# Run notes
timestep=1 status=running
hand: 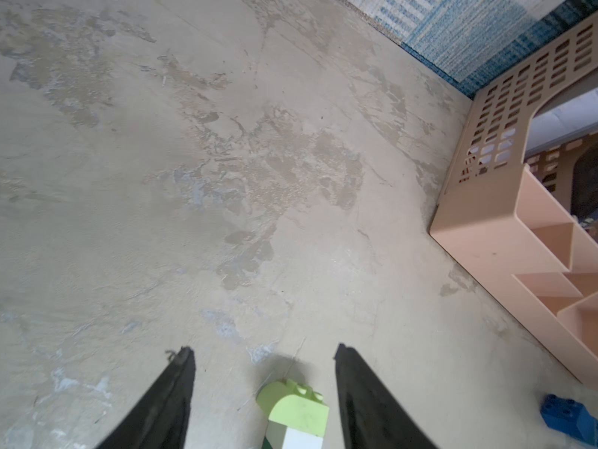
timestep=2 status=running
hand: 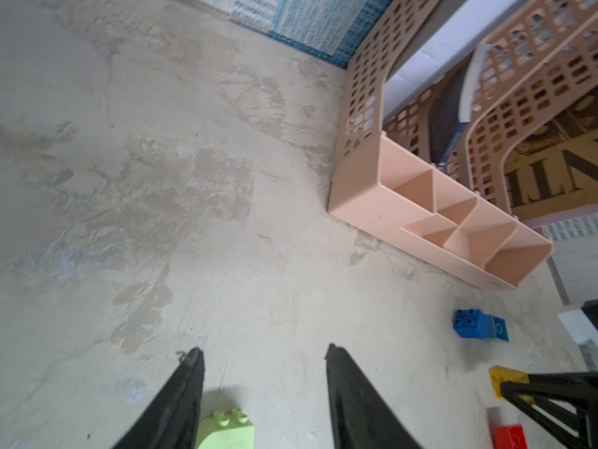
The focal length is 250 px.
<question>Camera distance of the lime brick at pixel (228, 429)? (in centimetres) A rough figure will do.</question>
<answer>Approx. 19 cm.</answer>
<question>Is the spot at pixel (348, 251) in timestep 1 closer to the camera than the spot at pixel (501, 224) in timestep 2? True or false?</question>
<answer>True.</answer>
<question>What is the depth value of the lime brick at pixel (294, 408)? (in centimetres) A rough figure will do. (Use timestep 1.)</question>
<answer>Approx. 19 cm.</answer>
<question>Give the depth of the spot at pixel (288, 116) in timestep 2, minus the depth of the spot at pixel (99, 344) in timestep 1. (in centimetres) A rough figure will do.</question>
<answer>20 cm.</answer>
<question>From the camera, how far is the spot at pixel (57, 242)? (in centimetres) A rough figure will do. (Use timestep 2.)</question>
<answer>Approx. 19 cm.</answer>
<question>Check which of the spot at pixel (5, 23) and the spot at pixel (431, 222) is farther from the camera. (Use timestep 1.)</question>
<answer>The spot at pixel (431, 222).</answer>
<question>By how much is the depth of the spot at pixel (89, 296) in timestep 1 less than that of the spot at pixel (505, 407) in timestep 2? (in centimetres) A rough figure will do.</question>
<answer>23 cm.</answer>
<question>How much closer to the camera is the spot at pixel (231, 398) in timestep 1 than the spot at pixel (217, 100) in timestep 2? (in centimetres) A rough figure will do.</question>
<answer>12 cm.</answer>
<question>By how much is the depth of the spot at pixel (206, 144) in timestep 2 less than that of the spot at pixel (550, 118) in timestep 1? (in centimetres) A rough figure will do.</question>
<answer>5 cm.</answer>
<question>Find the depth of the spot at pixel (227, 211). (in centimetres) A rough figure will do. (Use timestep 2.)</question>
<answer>Approx. 27 cm.</answer>
